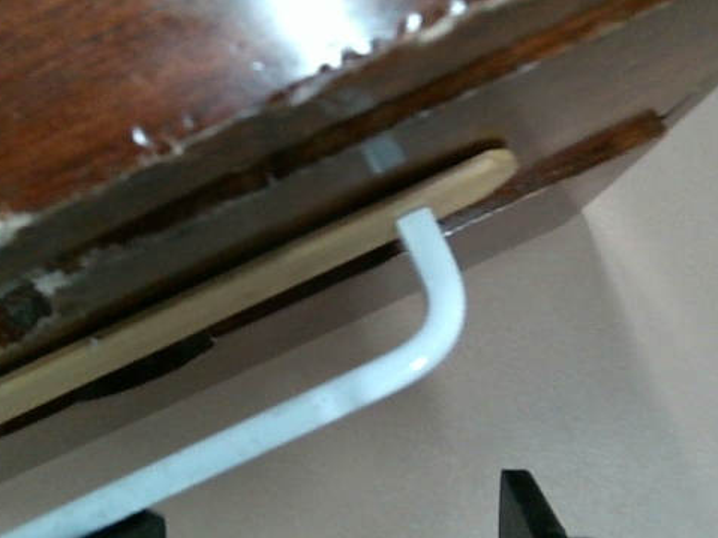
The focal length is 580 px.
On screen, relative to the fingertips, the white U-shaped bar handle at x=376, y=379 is higher.
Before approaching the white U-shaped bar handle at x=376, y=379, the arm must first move 13 millimeters to the right and 48 millimeters up.
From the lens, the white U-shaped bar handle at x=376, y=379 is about 111 millimeters away.
